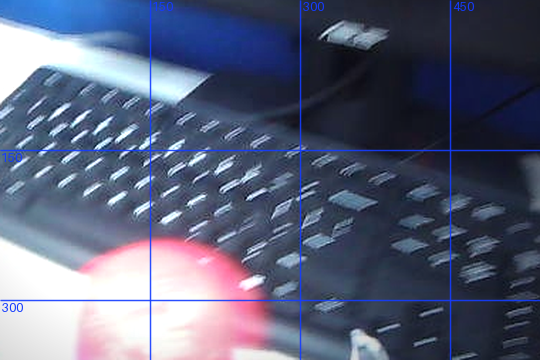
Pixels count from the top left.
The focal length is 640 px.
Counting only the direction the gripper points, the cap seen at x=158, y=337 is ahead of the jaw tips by 0.01 metres.
